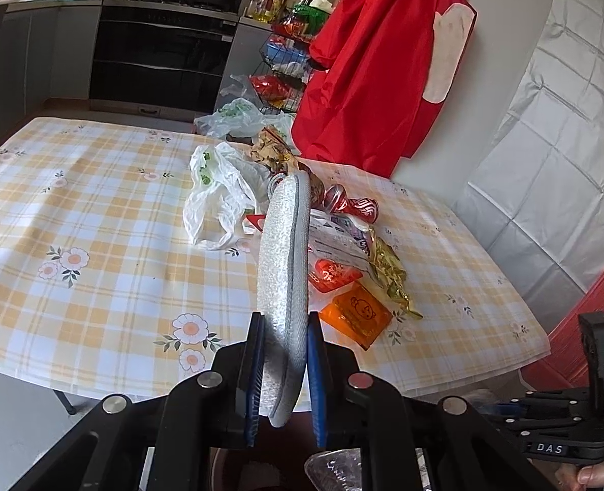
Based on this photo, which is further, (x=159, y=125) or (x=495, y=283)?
(x=159, y=125)

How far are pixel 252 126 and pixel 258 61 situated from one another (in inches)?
31.64

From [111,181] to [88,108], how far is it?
1.767 metres

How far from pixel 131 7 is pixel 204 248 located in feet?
6.254

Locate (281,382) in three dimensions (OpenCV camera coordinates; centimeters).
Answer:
(-0.7, 5.2, 11.1)

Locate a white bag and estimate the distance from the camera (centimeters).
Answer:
(219, 197), 44.1 centimeters

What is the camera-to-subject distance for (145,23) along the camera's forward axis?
4.510 feet

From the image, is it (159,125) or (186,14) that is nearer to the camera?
(186,14)

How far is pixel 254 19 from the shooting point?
5.338 feet

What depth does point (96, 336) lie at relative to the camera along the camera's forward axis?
0.255 m

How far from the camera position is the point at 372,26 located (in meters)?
0.575

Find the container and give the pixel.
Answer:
[336,482]

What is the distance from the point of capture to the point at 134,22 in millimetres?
1345

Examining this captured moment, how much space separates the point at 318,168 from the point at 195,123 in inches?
36.11

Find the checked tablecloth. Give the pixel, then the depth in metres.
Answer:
(72, 227), 0.338 metres

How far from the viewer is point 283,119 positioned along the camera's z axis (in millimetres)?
1321

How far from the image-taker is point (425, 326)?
450 mm

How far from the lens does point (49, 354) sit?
0.705 ft

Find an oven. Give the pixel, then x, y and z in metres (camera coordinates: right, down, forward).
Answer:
[163,55], at (-0.856, -1.205, 1.565)

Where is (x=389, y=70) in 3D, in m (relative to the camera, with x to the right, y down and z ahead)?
(0.213, -0.412, 0.637)

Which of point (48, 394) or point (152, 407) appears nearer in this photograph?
point (152, 407)

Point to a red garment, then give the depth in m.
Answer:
(392,55), 0.614 m
